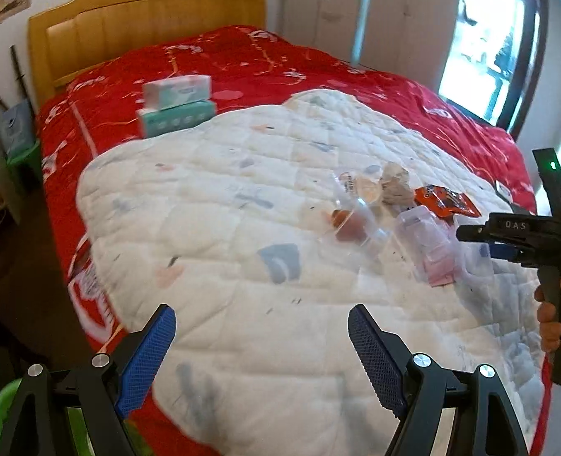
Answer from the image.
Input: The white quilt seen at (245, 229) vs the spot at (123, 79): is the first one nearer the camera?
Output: Yes.
